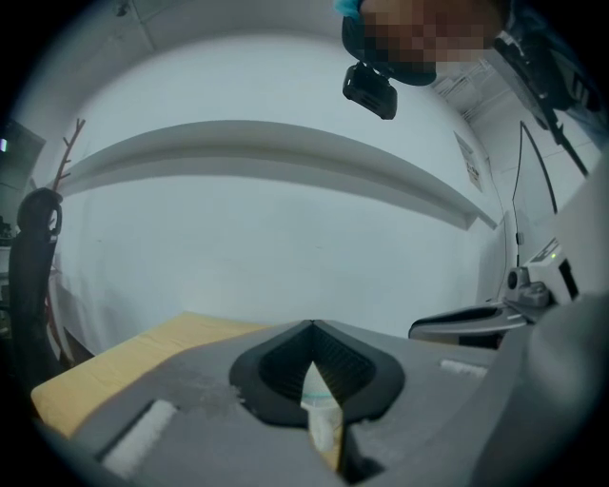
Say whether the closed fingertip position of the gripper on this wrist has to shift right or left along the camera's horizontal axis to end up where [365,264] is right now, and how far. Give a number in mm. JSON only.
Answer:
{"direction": "right", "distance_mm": 254}

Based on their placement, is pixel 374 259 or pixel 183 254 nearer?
pixel 183 254

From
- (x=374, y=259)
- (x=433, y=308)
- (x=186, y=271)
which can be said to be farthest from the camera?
(x=433, y=308)

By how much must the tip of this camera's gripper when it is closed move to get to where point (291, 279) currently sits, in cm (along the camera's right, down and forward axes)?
(-6.5, 8.0, 43.4)

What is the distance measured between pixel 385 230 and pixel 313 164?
45.2 cm

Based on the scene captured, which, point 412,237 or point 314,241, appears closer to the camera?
point 314,241

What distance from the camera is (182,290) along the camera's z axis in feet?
1.512

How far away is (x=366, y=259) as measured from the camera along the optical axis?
0.605 metres

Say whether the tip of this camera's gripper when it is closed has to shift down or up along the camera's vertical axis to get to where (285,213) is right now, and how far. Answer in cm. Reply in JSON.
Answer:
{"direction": "up", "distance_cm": 17.6}

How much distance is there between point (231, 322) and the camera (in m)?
0.469

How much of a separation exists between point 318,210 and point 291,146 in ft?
0.968

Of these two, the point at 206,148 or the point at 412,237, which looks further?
the point at 412,237

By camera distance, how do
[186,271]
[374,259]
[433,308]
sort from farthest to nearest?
[433,308]
[374,259]
[186,271]

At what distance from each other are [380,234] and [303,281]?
0.409m

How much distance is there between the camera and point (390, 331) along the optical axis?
2.048 ft

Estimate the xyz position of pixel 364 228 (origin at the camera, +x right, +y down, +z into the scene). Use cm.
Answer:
(26.0, -7.1, 60.9)

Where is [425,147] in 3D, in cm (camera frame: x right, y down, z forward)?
(63.9, -52.0, 54.8)

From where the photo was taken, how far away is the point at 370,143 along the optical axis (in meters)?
0.468

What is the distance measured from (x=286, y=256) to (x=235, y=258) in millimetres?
196

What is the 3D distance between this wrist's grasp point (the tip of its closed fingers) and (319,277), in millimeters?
462

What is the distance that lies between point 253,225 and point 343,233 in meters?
0.361

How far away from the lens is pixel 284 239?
545mm

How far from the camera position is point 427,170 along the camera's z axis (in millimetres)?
528

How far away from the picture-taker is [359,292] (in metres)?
0.593

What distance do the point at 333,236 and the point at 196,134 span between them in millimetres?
715

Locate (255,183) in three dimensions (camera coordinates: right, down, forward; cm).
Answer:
(-20.4, -24.8, 53.3)

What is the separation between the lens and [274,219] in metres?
0.542
